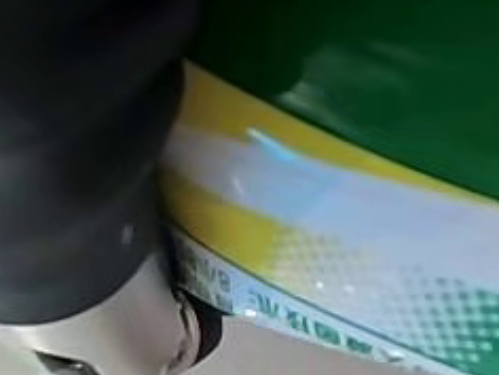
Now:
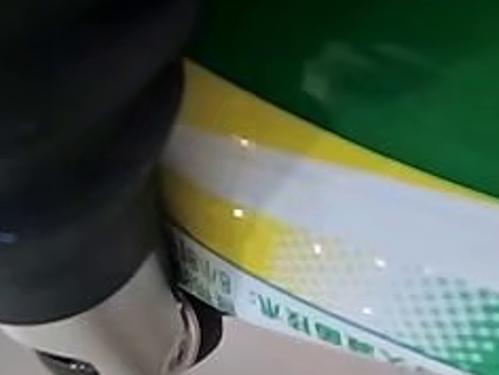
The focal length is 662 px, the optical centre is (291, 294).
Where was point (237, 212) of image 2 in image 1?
moved
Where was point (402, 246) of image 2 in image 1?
moved
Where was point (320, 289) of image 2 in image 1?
moved
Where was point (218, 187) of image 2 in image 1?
moved
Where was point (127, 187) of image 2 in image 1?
on the gripper
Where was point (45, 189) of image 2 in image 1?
on the gripper
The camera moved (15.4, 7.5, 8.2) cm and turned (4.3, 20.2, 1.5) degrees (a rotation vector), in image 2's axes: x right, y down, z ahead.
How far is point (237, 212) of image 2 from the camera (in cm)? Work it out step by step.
In image 1: it moved, so can't triangulate
Depth ≈ 8.2 cm
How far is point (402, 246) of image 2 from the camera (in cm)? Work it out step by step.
In image 1: it moved, so can't triangulate
Depth ≈ 7.7 cm
